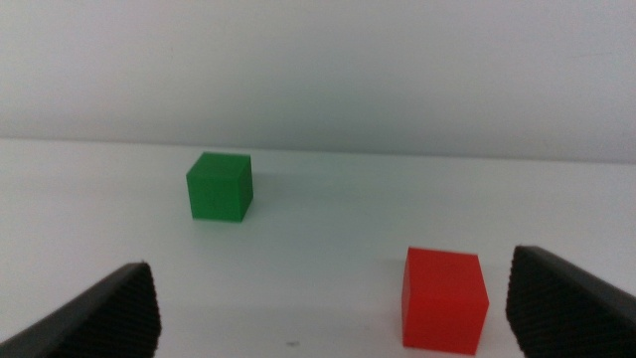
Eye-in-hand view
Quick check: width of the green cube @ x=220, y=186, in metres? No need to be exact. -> Close to 0.06 metres.
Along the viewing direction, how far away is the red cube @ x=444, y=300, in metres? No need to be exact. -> Close to 0.29 metres.
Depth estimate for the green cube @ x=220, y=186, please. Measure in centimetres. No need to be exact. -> About 42 centimetres from the camera.
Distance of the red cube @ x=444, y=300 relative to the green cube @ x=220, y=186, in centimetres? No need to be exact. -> Around 23 centimetres.
